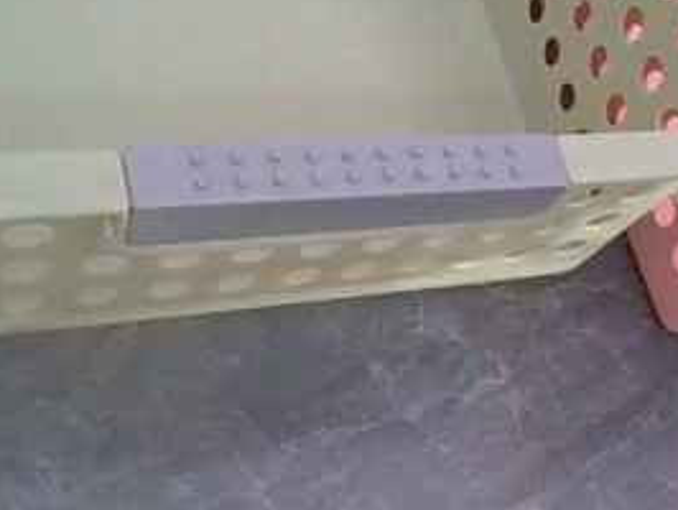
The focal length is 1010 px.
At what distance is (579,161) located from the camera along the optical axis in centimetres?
18.8

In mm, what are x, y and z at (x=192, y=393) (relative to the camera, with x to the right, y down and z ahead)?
(-33, 32, 233)

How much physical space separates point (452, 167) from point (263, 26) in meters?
0.123

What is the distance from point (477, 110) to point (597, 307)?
66 mm

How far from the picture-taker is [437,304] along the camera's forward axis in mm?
265

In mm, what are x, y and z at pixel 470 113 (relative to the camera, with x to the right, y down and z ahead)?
(38, -40, 294)

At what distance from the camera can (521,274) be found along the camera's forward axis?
0.879ft

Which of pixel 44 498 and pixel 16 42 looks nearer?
pixel 44 498

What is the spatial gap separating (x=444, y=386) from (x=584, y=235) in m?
0.052

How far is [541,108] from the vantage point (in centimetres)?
29.1

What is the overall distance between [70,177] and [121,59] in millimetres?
117

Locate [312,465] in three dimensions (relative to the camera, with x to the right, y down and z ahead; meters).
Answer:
(-0.006, 0.049, 0.233)

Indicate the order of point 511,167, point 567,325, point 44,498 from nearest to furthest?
point 511,167 < point 44,498 < point 567,325

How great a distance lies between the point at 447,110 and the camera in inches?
11.47

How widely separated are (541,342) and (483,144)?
0.103 metres

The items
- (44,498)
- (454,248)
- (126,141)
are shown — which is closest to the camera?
(44,498)

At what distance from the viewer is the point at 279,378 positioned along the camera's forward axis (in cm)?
24.1

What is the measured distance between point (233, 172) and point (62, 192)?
2.6 cm

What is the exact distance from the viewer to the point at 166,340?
0.237 m

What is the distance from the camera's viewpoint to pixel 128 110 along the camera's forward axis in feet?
0.849

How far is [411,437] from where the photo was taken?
0.801 feet

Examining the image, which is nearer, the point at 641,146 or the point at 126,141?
the point at 641,146
